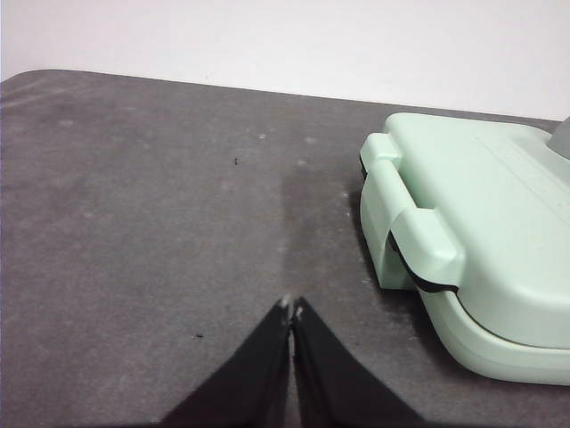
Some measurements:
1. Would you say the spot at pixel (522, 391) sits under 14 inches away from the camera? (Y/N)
Y.
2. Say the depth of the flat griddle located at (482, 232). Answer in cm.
22.8 centimetres.
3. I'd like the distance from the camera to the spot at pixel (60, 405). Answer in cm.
20.6 centimetres.
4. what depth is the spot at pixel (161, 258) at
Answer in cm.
30.7 centimetres.
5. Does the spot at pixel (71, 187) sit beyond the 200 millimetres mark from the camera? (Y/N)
Y.
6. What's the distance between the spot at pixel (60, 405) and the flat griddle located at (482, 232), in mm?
242 millimetres.
